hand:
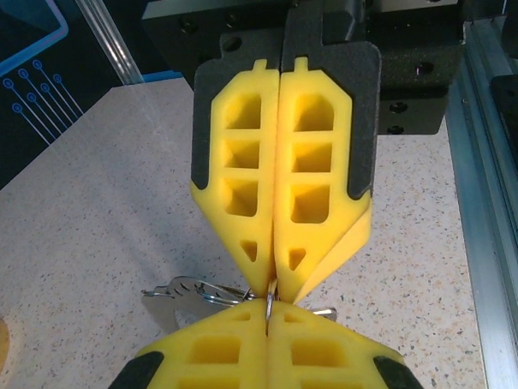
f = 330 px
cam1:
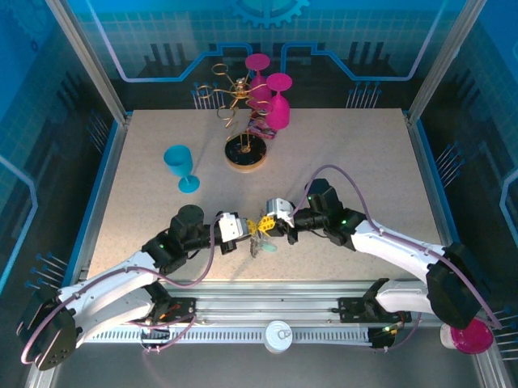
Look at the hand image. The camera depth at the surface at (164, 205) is 43.2 cm.
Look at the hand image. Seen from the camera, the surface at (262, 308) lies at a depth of 8.4 cm.
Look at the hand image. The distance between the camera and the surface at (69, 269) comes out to 39.3 cm.
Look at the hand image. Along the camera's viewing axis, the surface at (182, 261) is 35.4 cm out.
